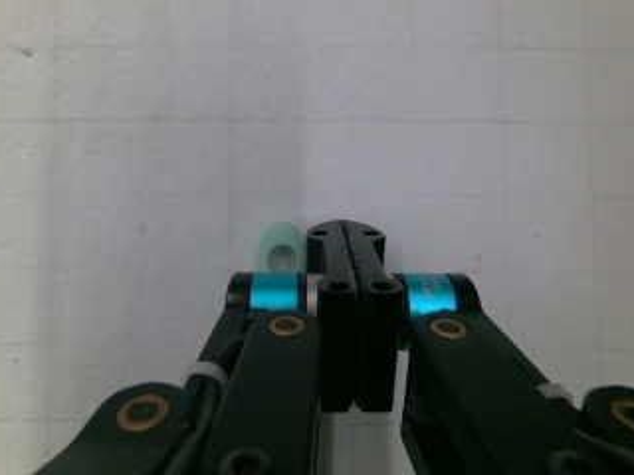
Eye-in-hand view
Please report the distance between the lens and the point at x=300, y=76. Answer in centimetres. I'd estimate 11.4 centimetres.
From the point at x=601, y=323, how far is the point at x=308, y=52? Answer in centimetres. Roughly 10.5 centimetres.
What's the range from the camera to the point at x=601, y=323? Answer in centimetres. I'd estimate 11.5 centimetres.
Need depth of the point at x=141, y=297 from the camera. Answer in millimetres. Looks like 110 millimetres.
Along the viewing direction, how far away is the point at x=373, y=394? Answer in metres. Around 0.077 metres.
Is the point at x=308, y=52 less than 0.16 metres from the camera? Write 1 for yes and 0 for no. 1
